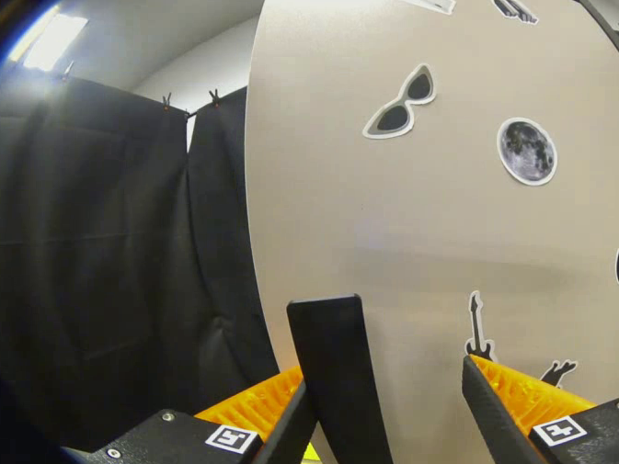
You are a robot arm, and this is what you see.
[INFO] the surface at (150, 143)–the surface at (227, 343) distance: 32.6 inches
[INFO] 3D distance between the surface at (181, 222) and the surface at (184, 315): 14.2 inches
[INFO] the surface at (229, 143) z distance from camera: 38.4 inches
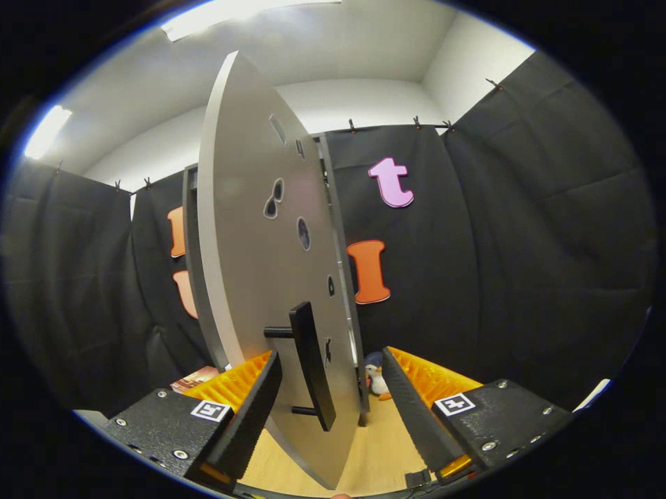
[INFO] the surface at (402, 229)–the surface at (325, 114) distance: 39.0 inches
[INFO] 3D distance between the surface at (180, 118) and the surface at (432, 265): 84.6 inches
[INFO] the surface at (496, 246) z distance from camera: 30.4 inches
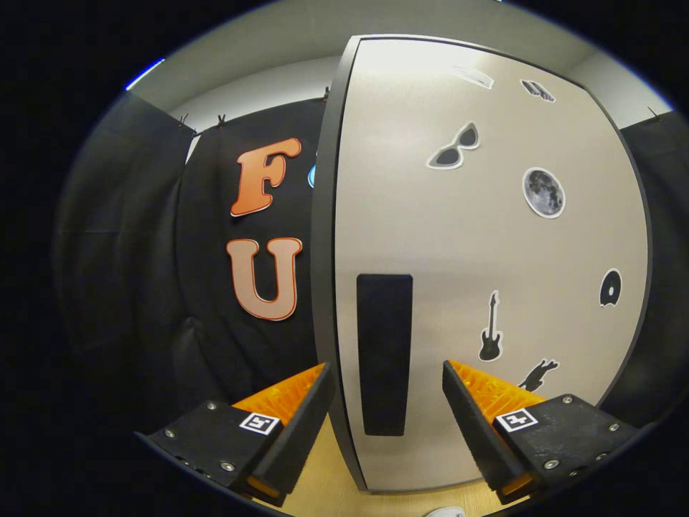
[INFO] the surface at (424, 263)–the surface at (250, 386) distance: 36.0 inches
[INFO] 3D distance between the surface at (563, 315) and the surface at (461, 277): 4.0 inches
[INFO] the surface at (563, 315) z distance from camera: 4.7 inches
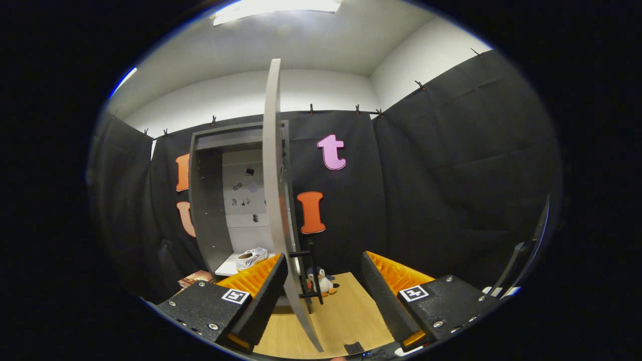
[INFO] the surface at (207, 106)–the surface at (241, 212) distance: 49.3 inches
[INFO] 3D distance between the surface at (342, 182) and the surface at (387, 222): 17.3 inches
[INFO] the surface at (387, 222) z distance from camera: 40.8 inches
